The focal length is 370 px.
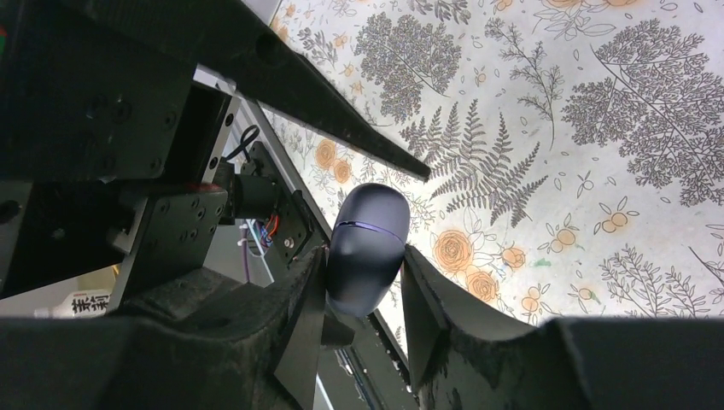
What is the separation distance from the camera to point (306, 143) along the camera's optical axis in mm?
505

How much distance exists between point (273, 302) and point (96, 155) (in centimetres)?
6.1

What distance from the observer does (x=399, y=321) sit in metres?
0.383

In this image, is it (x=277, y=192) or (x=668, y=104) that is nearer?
(x=668, y=104)

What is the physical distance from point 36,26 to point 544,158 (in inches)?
11.87

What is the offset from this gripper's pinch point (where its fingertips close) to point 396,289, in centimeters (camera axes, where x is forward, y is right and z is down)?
(23.8, 3.3, 6.6)

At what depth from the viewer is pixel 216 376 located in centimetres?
4.9

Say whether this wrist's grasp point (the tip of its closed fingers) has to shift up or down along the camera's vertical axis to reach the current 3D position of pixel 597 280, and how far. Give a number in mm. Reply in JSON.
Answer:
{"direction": "down", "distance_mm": 33}

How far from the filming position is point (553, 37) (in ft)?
0.950

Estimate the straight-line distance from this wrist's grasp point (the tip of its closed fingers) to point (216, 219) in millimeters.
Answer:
73

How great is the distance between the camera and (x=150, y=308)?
5.13 inches

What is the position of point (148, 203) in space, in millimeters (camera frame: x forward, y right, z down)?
(128, -75, -2)

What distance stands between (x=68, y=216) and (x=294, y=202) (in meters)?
0.389

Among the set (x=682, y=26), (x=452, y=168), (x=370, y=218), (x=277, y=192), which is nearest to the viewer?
(x=370, y=218)

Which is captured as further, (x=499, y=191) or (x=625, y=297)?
(x=499, y=191)

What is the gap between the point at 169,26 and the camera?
0.080 m

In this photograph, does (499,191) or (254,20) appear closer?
(254,20)

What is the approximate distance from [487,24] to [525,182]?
14.8 centimetres

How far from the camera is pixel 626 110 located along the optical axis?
25.5 centimetres

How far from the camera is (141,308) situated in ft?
0.425

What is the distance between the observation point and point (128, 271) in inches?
5.12

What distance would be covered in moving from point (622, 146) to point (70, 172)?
0.304 meters

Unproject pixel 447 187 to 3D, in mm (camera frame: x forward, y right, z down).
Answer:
(350, 78, -21)

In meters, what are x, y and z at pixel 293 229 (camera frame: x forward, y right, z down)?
(0.502, -0.098, 0.027)

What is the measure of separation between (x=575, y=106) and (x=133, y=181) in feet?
0.953

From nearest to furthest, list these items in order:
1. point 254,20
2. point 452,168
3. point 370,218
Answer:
1. point 254,20
2. point 370,218
3. point 452,168

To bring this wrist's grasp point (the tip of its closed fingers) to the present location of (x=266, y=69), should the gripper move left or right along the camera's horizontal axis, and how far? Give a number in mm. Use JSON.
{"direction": "left", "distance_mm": 26}
